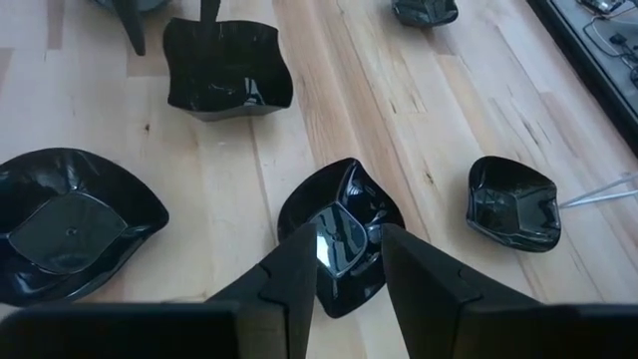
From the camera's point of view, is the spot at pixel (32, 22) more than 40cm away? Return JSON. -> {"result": false}
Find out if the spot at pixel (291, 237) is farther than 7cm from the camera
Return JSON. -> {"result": true}
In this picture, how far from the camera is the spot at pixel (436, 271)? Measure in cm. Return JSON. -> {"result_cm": 7.1}
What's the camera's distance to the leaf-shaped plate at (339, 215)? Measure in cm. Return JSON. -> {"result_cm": 22.2}
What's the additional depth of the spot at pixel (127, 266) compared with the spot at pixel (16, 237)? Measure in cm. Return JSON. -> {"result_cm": 3.1}
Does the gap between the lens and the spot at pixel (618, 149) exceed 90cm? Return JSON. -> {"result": false}
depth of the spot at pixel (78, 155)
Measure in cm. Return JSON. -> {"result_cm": 19.2}
